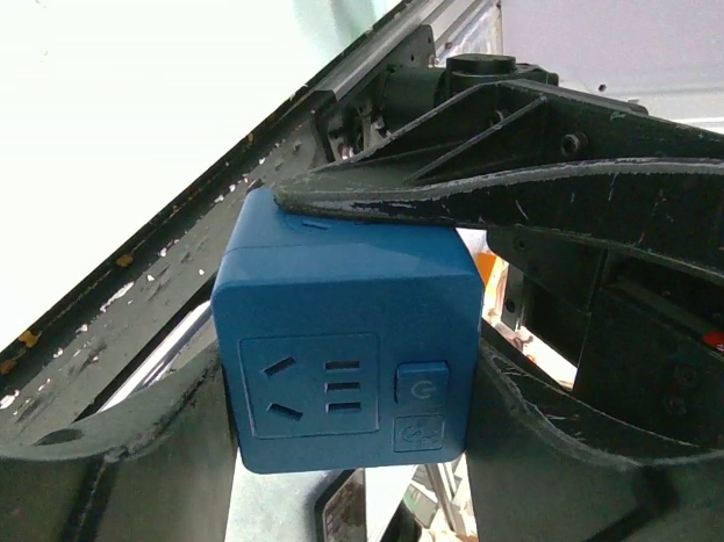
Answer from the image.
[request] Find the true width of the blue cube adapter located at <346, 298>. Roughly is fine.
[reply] Close to 0.06 metres.
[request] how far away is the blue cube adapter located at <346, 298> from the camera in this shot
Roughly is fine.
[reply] 0.11 metres from the camera.
